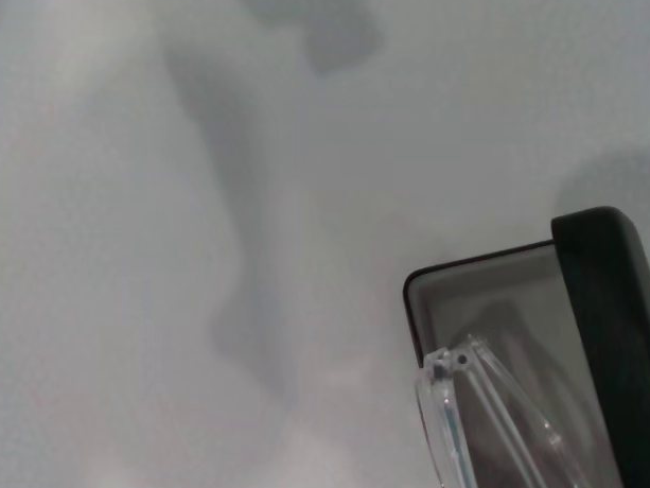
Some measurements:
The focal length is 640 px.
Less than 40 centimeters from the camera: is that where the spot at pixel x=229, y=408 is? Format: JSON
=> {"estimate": true}
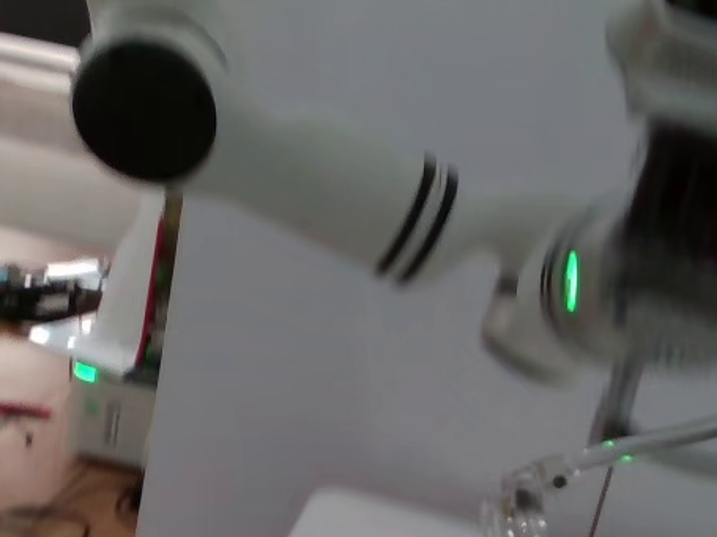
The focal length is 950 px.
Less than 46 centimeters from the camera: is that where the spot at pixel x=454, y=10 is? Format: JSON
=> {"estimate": false}
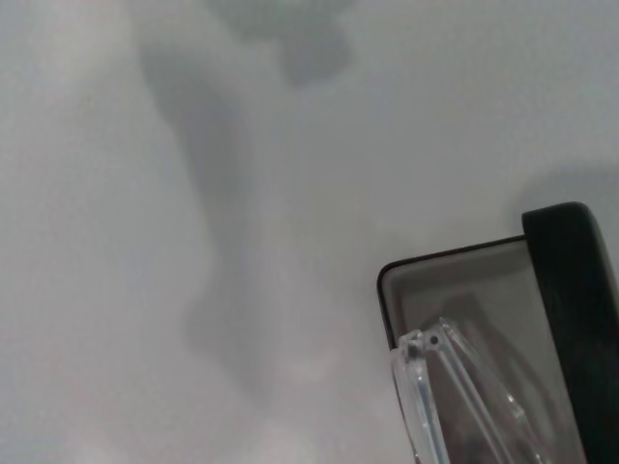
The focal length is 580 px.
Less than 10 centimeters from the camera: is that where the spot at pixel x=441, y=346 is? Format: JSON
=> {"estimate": false}
